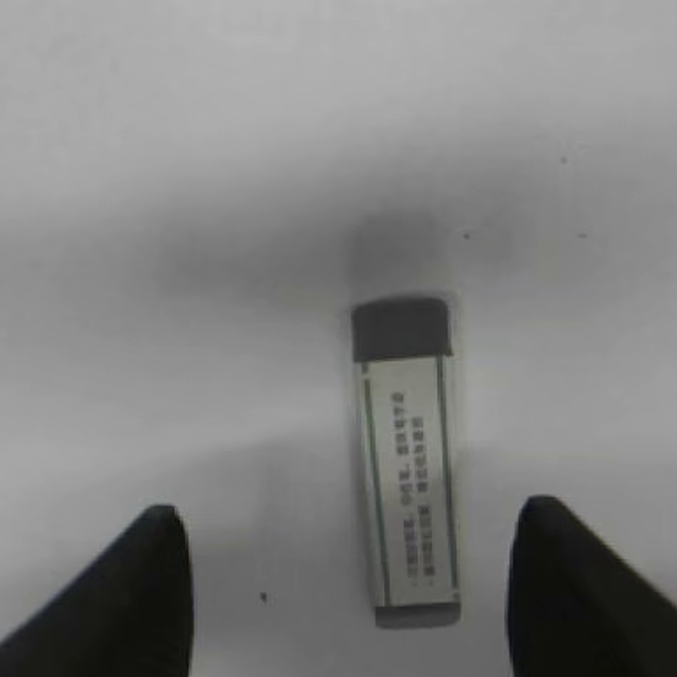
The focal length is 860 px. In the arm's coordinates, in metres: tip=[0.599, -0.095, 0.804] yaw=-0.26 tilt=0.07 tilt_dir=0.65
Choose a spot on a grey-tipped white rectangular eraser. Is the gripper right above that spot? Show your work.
Grey-tipped white rectangular eraser: pixel (409, 466)
Going straight down, the gripper lands at: (344, 458)
Error right in the picture ≈ 0.011 m
Error up in the picture ≈ 0.003 m
Picture right, in the arm's axes = (cos(yaw), sin(yaw)) = (cos(-0.26), sin(-0.26)) = (0.966, -0.257)
Picture up, in the arm's axes = (-sin(yaw), cos(yaw)) = (0.257, 0.966)
Move = error right × picture right + error up × picture up = 0.011 × (0.966, -0.257) + 0.003 × (0.257, 0.966) = (0.011, 0.000) m
Goal = tip + move = (0.599, -0.095) + (0.011, 0.000) = (0.610, -0.095) m
Length of the move = √(0.011² + 0.000²) = 0.011 m
Lined up (within 0.02 m)? 0.011 < 0.02, so yes
